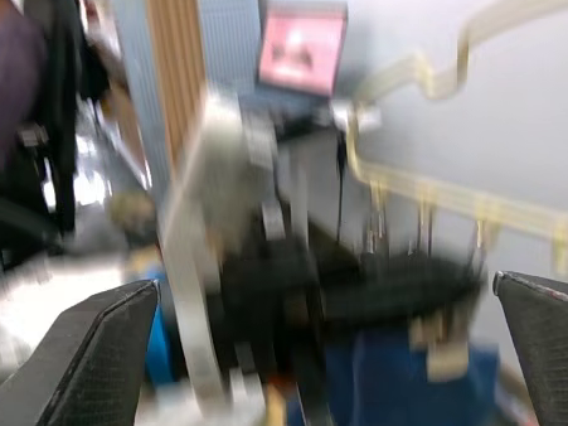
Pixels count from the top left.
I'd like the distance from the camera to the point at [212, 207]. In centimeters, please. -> 16.0 centimeters or so.
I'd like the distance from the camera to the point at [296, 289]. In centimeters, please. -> 16.5 centimeters or so.
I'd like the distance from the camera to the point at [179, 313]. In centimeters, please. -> 16.0 centimeters or so.
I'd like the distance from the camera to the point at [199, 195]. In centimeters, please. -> 15.7 centimeters or so.
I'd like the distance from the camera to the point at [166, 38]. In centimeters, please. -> 47.7 centimeters or so.
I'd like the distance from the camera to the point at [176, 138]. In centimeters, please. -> 52.2 centimeters or so.
